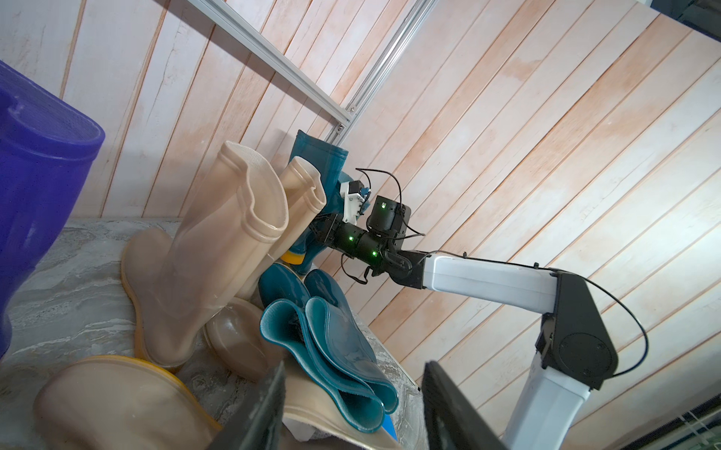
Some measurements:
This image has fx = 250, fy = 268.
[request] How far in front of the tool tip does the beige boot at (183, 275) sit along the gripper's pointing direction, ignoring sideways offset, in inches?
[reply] 6.7
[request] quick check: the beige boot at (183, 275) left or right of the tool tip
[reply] left
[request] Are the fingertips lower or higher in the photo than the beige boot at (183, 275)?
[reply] lower
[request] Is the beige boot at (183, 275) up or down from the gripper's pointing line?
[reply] down
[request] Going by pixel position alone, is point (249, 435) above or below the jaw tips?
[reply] below
